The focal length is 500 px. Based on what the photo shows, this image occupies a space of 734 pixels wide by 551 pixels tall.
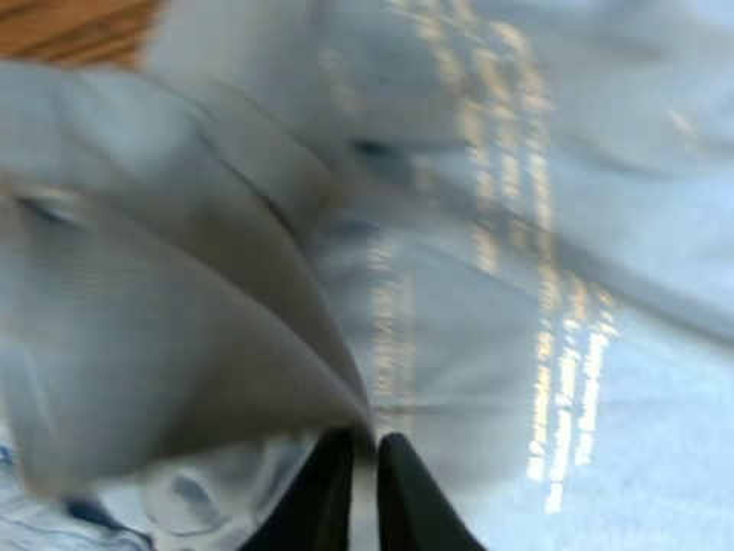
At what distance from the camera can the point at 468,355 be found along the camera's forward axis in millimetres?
165

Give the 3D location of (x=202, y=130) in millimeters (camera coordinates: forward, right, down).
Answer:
(143, -47, -42)

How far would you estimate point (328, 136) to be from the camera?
147 millimetres

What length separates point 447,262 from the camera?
6.16 inches

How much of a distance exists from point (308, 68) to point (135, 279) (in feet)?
0.254

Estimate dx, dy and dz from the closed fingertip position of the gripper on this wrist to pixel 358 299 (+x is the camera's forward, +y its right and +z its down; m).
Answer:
(0.063, -0.002, -0.026)

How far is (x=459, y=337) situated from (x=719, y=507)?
0.402 feet

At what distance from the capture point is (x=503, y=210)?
0.152 metres

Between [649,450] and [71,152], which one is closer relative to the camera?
[71,152]

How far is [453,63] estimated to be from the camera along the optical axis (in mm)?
140

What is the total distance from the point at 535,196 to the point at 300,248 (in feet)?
0.243

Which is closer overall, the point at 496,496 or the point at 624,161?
the point at 624,161

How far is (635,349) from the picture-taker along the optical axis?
166 mm

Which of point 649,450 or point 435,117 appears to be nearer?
point 435,117

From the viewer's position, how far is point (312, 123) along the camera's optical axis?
146 millimetres

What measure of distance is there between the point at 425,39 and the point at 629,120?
0.213ft

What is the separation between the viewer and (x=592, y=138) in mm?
147

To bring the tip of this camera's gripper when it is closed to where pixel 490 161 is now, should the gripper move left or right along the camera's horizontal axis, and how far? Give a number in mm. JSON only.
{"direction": "right", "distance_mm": 37}

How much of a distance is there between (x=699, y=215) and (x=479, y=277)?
7.2 centimetres

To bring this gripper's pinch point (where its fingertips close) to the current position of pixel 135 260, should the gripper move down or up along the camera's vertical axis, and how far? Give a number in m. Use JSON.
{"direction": "up", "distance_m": 0.038}

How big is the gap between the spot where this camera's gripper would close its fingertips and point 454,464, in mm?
92

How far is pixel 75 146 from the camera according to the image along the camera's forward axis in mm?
142

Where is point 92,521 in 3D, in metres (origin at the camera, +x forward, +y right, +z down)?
(0.164, -0.092, 0.082)

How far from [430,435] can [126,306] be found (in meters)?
0.106

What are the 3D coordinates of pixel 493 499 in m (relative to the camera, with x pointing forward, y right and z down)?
(0.179, 0.046, 0.081)
